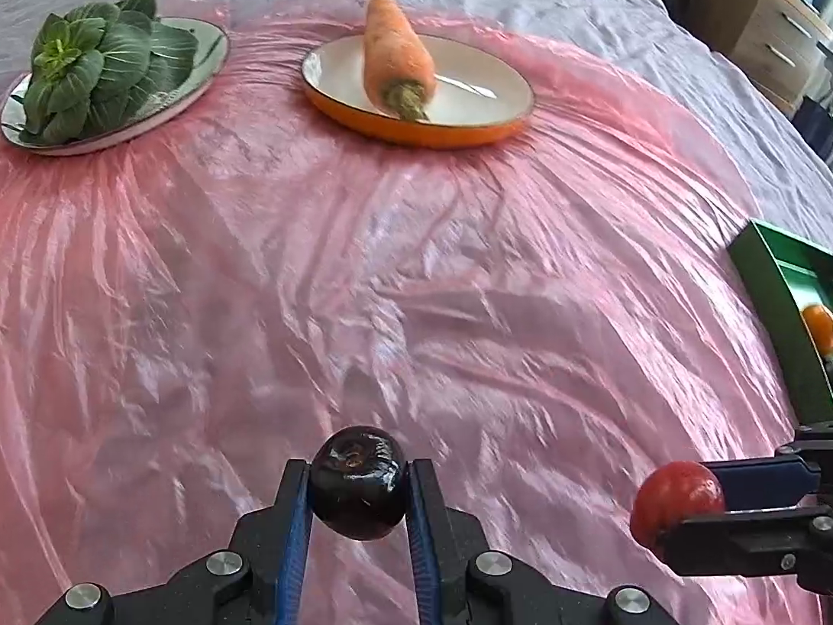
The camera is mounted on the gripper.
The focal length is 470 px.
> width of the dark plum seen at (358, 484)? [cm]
around 2.3 cm
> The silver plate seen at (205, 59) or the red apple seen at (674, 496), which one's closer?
the red apple
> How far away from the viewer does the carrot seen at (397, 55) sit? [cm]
around 25.3 cm
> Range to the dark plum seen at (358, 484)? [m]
around 0.105 m
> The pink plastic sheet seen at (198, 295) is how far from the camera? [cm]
around 19.8 cm
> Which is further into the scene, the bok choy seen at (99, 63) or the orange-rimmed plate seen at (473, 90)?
the orange-rimmed plate
